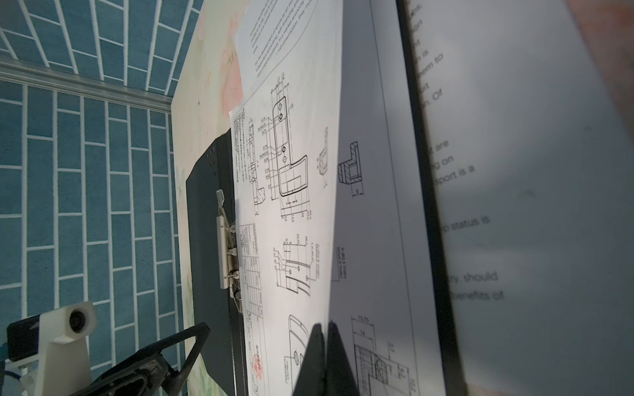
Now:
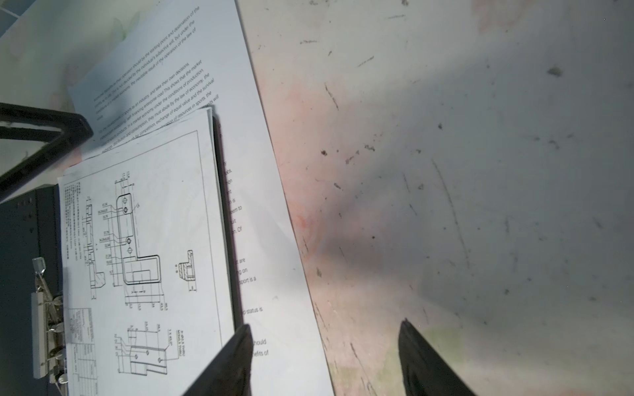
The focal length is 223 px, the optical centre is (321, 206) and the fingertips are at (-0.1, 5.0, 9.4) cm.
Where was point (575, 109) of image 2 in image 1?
out of view
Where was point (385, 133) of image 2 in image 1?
out of view
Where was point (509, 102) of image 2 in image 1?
out of view
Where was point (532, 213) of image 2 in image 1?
out of view
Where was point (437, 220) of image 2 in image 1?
out of view
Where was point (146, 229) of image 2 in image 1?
[299, 129]
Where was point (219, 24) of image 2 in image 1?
out of view
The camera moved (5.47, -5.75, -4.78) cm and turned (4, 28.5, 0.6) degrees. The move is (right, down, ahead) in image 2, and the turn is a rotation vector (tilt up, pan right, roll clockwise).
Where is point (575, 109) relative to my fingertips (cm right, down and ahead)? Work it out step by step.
Same point in image 1: out of view, so can't triangulate
Estimated depth ≈ 9.2 cm
Right of the camera ≈ 10.5 cm
Down from the camera ≈ -3.8 cm
Offset = (right, down, depth) - fingertips = (10.5, -3.8, 9.2) - (-0.1, 5.0, 9.4) = (10.6, -8.8, -0.2) cm
Is that point where the fingertips would close? no
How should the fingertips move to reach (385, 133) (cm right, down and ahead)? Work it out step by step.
Same point in image 1: out of view, so can't triangulate
Estimated depth ≈ 11.9 cm
Right of the camera ≈ 3.5 cm
Down from the camera ≈ -3.6 cm
Offset = (right, down, depth) - fingertips = (3.5, -3.6, 11.9) - (-0.1, 5.0, 9.4) = (3.6, -8.6, 2.5) cm
Is that point where the fingertips would close? no
